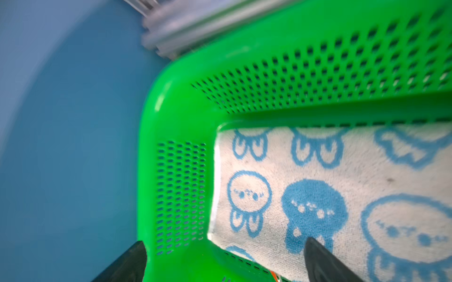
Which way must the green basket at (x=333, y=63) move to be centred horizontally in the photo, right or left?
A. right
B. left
B. left

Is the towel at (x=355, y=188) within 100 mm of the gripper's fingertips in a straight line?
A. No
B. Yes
A. No

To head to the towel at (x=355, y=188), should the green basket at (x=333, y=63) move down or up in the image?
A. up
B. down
B. down

